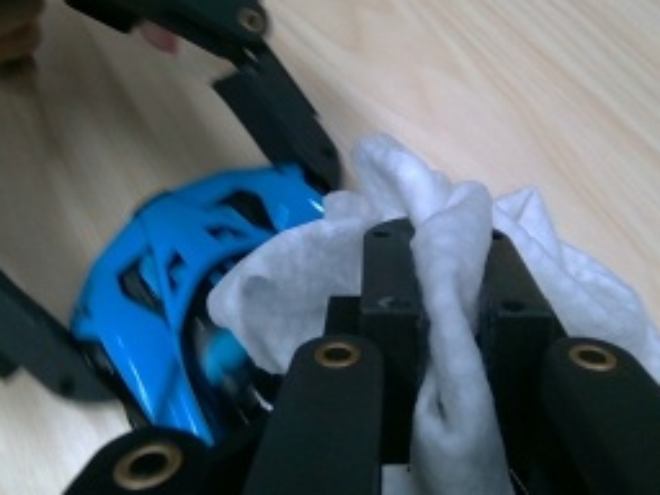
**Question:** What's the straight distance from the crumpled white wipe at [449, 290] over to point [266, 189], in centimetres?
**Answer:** 7.1 centimetres

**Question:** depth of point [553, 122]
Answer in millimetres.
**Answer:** 175 millimetres

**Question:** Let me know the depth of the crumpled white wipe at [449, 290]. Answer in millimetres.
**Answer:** 79 millimetres

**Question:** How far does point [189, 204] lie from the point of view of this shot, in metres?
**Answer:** 0.140 metres

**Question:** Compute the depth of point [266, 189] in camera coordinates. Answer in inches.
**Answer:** 5.5 inches

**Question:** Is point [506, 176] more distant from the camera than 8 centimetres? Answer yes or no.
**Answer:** yes

